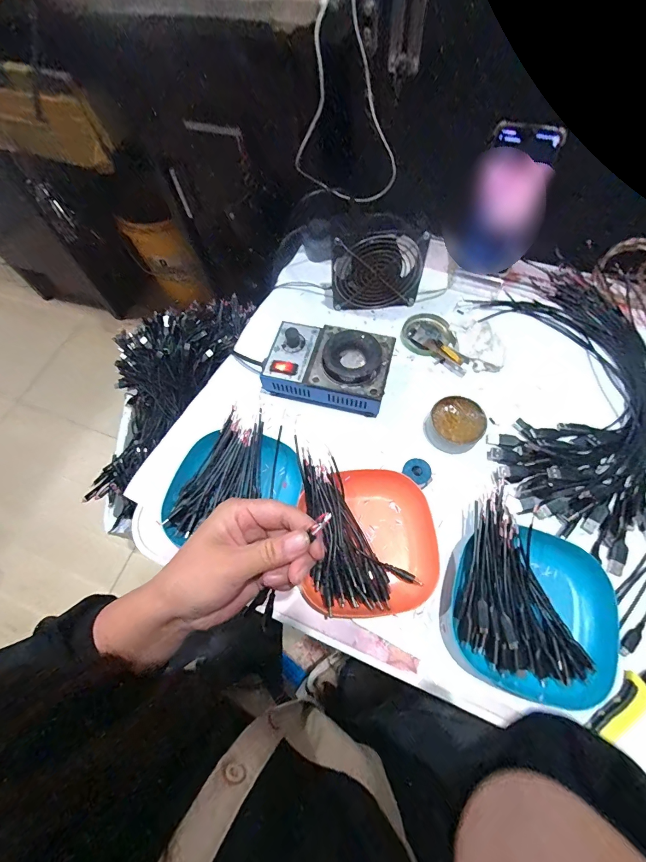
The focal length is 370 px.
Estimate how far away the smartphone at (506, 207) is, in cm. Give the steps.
Opposite edges: (534, 124), (478, 274)
Physical size across the line of sight ≈ 21.2 cm
Size in the image = √((534 - 478)² + (274 - 124)²) = 160 px
Distance from the camera = focal length · physical size / size in the image = 370 · 21.2 / 160 = 49.0 cm
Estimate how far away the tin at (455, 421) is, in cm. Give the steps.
Opposite edges: (423, 425), (487, 424)
Physical size across the line of sight ≈ 7.6 cm
Size in the image = √((487 - 423)² + (425 - 424)²) = 64 px
Distance from the camera = focal length · physical size / size in the image = 370 · 7.6 / 64 = 43.9 cm
